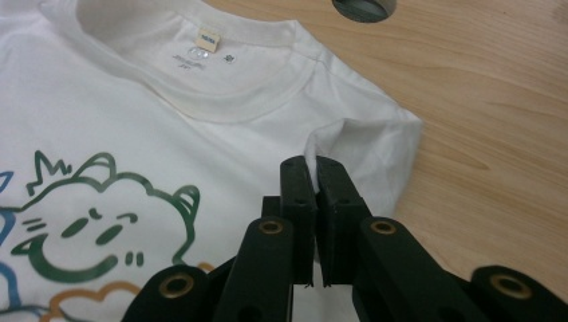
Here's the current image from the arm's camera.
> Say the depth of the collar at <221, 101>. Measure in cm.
Around 18.3 cm.
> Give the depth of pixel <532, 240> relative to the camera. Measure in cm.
About 15.6 cm.
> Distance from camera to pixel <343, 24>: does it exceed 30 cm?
nope
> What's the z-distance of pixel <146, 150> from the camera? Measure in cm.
It's roughly 17.0 cm from the lens.
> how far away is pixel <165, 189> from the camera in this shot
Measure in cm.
16.2 cm or so.
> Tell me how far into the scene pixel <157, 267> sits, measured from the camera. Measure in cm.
About 13.4 cm.
